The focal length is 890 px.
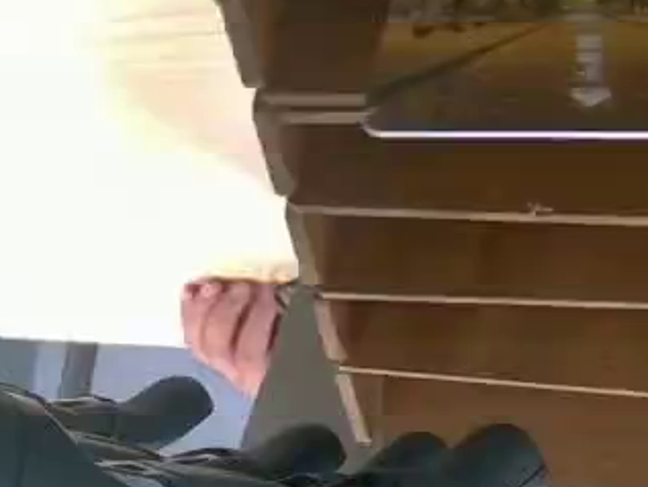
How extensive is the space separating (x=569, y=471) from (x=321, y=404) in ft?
0.49

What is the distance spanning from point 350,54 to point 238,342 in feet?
1.33

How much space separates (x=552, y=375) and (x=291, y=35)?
0.308 ft

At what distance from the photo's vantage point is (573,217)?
16.0cm

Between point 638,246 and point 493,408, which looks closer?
point 638,246

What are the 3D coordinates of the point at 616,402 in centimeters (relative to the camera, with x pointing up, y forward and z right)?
(-3.8, 21.5, 7.0)

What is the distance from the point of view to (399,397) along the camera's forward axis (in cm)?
22.5

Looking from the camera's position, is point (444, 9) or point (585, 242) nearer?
point (444, 9)

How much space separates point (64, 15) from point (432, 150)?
0.18 meters

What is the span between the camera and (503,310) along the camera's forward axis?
205 millimetres

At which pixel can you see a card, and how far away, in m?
(608,58), 0.111 m

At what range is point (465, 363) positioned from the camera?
0.20m

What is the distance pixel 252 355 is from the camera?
547 mm

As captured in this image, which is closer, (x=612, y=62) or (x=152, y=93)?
(x=612, y=62)

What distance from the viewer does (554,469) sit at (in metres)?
0.21

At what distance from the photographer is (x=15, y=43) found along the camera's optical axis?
0.32 meters

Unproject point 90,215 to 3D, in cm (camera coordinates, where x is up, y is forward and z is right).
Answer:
(1.5, 47.9, -12.7)

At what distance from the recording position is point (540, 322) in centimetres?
20.2
